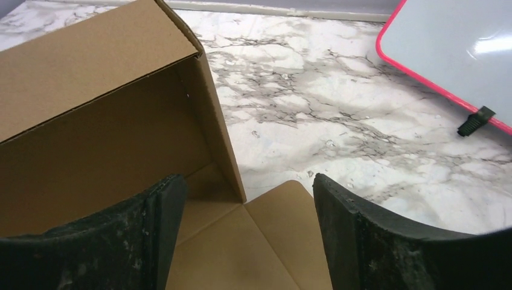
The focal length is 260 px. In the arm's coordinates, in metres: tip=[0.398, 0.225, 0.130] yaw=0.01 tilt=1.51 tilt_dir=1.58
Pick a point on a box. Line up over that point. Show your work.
Box: at (112, 120)
Spot straight below the gripper: (264, 240)
Gap right in the image ~ -0.095 m
Gap up in the image ~ 0.048 m
Image right, in the arm's axes = (cos(yaw), sin(yaw)) = (cos(0.01), sin(0.01)) = (1.000, 0.010)
Image up, in the arm's axes = (-sin(yaw), cos(yaw)) = (-0.010, 1.000)
Move = gap right * image right + gap up * image up = -0.095 * (1.000, 0.010) + 0.048 * (-0.010, 1.000) = (-0.095, 0.047) m
Target = tip + move = (0.398, 0.225) + (-0.095, 0.047) = (0.303, 0.272) m
Length of the move = sqrt((-0.095)**2 + 0.047**2) = 0.106 m
Lined up already (within 0.02 m)? 0.106 >= 0.02, so no
